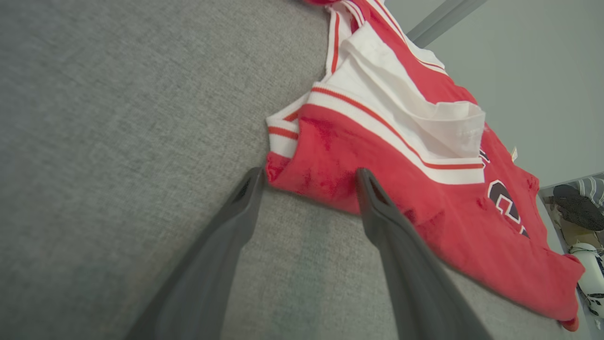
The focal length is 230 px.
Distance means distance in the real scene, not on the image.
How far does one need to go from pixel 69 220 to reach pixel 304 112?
0.305ft

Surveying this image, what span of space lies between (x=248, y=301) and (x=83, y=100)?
0.087 m

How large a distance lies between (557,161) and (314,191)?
1151 millimetres

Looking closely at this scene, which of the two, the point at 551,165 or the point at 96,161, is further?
the point at 551,165

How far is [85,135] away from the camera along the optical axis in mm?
69

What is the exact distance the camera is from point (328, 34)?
163 millimetres

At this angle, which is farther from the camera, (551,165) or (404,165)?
(551,165)

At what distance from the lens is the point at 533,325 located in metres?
0.194

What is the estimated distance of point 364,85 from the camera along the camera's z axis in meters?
0.150

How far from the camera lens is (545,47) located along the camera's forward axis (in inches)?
19.82

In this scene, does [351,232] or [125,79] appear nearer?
[125,79]

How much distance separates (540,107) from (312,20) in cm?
83.1

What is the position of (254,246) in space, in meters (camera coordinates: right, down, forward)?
(-0.018, 0.032, 0.088)

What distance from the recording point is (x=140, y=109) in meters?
0.080

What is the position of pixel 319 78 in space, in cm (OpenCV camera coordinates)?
(1.1, -5.1, 13.9)

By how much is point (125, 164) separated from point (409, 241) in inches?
3.68

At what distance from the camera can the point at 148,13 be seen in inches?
3.61

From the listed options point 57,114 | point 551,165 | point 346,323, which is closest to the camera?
point 57,114

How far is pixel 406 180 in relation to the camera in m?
0.125

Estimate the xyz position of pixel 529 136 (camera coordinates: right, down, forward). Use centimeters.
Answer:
(75.1, -8.6, 73.3)

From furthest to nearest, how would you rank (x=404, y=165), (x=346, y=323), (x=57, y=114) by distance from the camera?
(x=404, y=165)
(x=346, y=323)
(x=57, y=114)

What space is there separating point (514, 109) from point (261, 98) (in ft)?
2.830

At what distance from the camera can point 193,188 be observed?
0.082 metres
